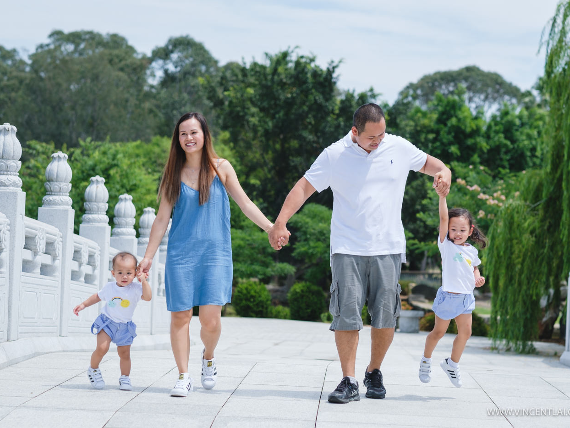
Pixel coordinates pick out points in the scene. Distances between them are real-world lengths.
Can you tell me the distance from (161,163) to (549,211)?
2328 centimetres

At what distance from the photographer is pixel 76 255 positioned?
7.47 meters

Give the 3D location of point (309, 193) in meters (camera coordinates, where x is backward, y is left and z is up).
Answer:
(-4.66, -0.17, 0.14)

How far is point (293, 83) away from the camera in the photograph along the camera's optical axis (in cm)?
2862

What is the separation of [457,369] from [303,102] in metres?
24.4

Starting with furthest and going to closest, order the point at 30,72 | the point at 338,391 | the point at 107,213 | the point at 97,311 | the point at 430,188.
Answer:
the point at 30,72, the point at 430,188, the point at 107,213, the point at 97,311, the point at 338,391

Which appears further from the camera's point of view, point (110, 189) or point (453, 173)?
point (453, 173)

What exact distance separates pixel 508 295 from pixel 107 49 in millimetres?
40122

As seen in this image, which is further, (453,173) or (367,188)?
(453,173)

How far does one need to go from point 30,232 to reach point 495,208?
52.4 ft

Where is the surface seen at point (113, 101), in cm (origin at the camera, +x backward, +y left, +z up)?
(-4189, 1070, 703)

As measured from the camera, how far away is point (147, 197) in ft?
77.3

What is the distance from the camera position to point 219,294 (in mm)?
4385

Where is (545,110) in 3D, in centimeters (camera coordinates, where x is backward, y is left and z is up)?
(-3350, -1309, 518)

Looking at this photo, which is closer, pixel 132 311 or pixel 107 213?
pixel 132 311

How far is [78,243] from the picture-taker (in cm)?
741

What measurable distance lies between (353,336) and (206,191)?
1372 mm

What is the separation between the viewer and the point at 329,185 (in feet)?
15.3

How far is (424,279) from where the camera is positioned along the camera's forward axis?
109 feet

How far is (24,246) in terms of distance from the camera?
6.22 meters

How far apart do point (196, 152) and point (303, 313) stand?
1877 cm

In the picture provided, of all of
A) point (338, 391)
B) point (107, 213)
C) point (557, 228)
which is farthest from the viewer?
point (107, 213)

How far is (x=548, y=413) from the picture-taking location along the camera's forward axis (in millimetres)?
4004
